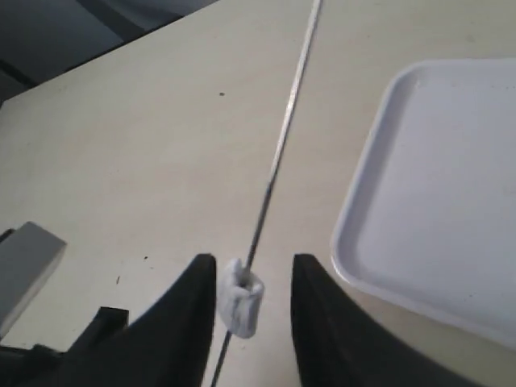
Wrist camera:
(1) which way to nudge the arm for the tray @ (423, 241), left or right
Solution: Right, that's it.
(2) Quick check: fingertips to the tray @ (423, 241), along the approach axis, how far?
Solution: It's 14.2 cm.
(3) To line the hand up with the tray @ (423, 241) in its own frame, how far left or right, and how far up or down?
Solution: It's 11.8 cm to the right and 6.7 cm down in the gripper's frame.
